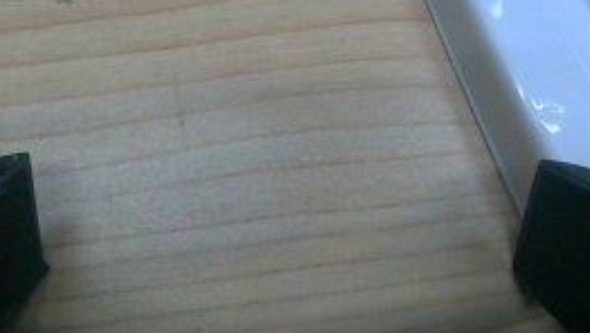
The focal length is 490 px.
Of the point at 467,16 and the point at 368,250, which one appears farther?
the point at 467,16

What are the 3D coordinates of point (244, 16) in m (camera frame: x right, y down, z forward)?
(-0.013, -0.038, 0.121)

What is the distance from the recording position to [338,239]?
10.1cm

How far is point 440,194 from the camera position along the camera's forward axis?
108mm

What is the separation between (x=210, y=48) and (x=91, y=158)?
39 mm

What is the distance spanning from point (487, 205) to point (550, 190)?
0.026 meters

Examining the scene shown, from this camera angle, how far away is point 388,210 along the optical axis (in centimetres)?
10.5

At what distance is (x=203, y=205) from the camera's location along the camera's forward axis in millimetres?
100

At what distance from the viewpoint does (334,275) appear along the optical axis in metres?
0.098

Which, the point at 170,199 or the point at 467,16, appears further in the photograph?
the point at 467,16

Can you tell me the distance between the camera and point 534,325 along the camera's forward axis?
0.099 meters

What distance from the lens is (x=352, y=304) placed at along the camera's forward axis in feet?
0.316

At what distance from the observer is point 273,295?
0.095 metres

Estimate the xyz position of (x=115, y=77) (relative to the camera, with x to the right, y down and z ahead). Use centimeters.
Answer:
(-4.2, -2.1, 11.0)

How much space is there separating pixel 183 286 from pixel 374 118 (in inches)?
2.21

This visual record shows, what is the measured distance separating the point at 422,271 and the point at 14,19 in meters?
0.111

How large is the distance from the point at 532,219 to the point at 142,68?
8.5 centimetres

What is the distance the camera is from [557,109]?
0.113 m

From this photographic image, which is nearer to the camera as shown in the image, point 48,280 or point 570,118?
point 48,280

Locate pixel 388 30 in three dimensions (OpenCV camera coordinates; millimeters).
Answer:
(23, -34, 125)

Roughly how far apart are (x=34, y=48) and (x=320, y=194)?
7.6 cm
